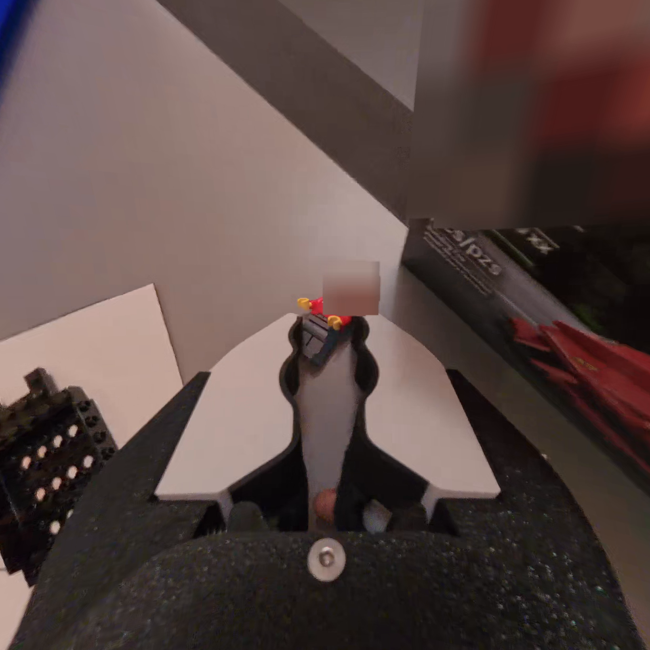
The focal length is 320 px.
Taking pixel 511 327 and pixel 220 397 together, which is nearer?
pixel 220 397

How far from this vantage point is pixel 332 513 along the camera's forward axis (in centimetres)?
13.0

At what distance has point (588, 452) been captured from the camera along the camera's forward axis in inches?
5.03

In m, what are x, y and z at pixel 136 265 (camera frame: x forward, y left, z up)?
(0.162, 0.093, 0.028)

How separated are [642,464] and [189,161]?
23.2 centimetres

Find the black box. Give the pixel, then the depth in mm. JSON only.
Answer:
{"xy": [569, 329], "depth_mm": 83}

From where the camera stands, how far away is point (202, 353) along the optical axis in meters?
0.150

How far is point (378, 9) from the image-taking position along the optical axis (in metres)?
0.183

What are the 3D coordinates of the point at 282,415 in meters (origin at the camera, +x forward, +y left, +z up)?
(0.079, 0.011, -0.023)

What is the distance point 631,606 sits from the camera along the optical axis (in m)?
0.115

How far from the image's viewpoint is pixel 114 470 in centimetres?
6.7

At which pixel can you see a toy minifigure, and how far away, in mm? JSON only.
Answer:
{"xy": [318, 342], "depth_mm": 140}

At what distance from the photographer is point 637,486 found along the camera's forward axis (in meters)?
0.123

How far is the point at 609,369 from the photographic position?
8.1 centimetres

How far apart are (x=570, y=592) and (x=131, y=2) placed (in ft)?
1.020

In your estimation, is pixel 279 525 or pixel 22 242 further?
pixel 22 242

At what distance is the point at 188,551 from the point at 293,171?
0.163m

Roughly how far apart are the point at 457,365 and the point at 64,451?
18.0 cm

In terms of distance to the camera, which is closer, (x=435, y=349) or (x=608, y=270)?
(x=608, y=270)
